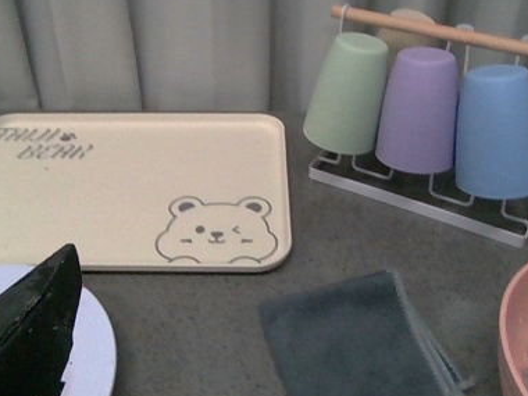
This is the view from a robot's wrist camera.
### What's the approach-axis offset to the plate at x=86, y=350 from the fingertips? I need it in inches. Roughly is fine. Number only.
7

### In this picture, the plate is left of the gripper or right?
left

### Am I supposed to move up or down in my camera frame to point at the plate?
down

